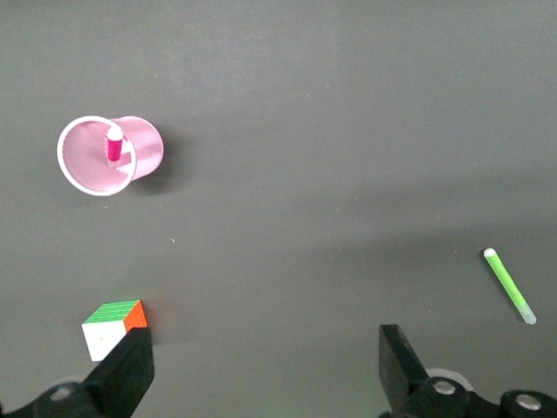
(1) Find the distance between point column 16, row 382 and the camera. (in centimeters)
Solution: 64.8 cm
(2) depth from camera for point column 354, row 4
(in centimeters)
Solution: 46.1 cm
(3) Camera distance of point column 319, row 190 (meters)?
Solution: 0.524 m
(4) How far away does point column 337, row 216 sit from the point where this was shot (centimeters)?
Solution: 53.2 cm
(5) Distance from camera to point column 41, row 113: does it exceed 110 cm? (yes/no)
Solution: no
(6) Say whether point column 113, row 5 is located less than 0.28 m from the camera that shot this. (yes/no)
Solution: no
